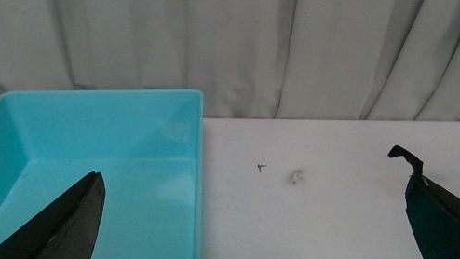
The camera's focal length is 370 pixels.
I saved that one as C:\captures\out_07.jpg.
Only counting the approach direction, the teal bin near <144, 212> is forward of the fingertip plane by 21.8 centimetres.
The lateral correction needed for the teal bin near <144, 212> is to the left.
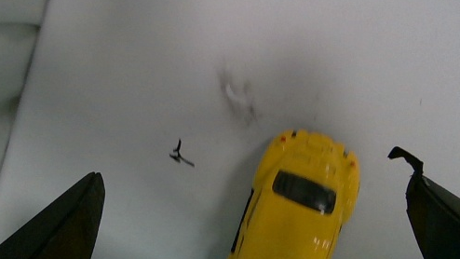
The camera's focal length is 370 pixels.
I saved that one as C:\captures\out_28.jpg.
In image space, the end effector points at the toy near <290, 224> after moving down.
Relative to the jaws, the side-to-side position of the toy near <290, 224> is 2.3 centimetres right.
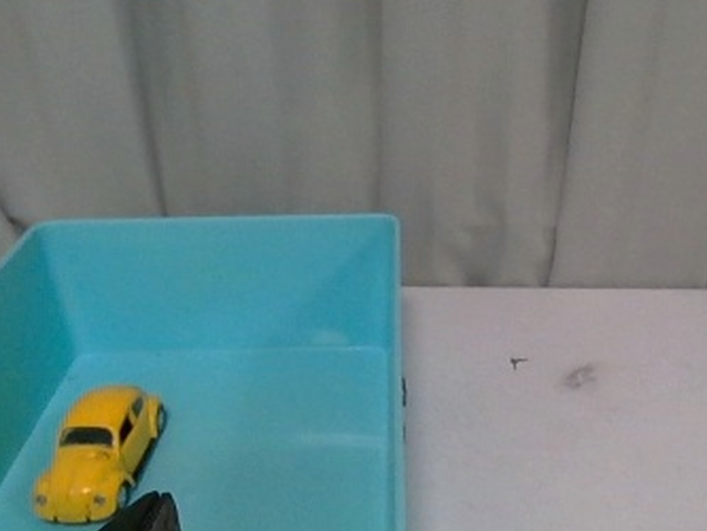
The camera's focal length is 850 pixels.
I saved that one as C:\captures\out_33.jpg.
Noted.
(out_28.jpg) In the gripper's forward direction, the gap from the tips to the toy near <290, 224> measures 2.8 centimetres.
